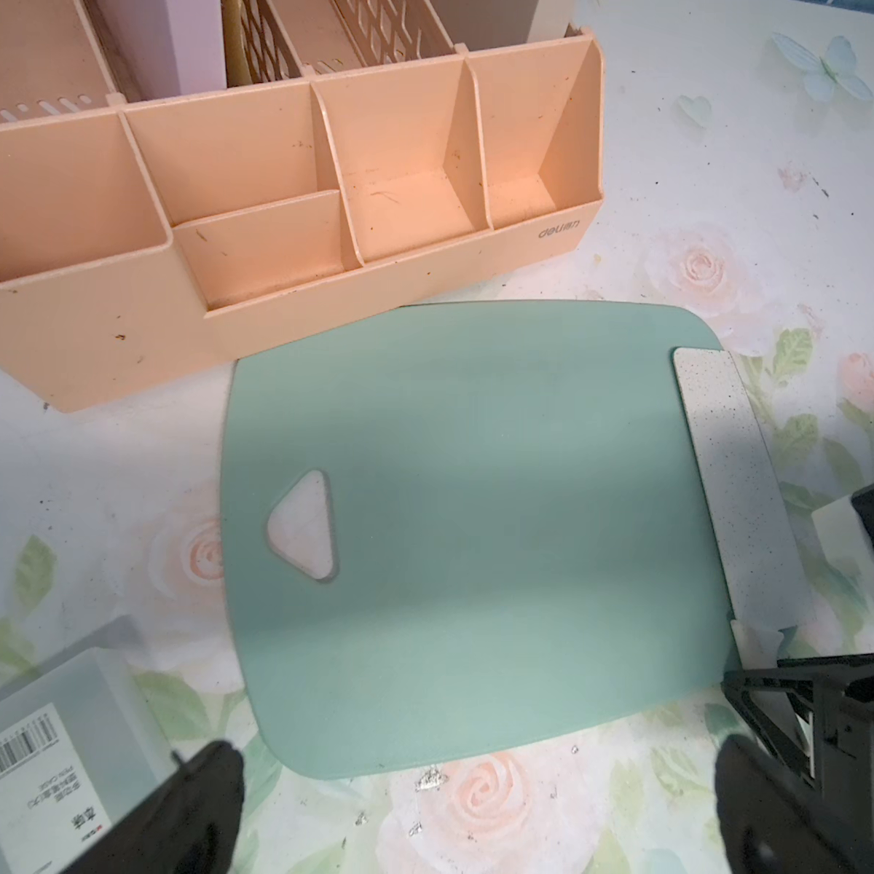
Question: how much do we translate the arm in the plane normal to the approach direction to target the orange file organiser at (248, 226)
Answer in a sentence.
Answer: Shift 11.1 cm left and 7.3 cm up.

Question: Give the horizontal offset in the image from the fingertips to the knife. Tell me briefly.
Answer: Something like 16.8 cm right.

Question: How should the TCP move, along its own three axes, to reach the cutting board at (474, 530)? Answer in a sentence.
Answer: The hand-frame displacement from the fingertips to the cutting board at (474, 530) is 0.5 cm left, 7.7 cm down and 17.1 cm forward.

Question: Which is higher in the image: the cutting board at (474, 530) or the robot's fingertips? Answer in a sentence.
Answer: The cutting board at (474, 530) is higher in the image.

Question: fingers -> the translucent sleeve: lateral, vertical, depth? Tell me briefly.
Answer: About 17.9 cm left, 10.0 cm down and 6.2 cm forward.

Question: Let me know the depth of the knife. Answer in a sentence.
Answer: I'd estimate 33.3 cm.

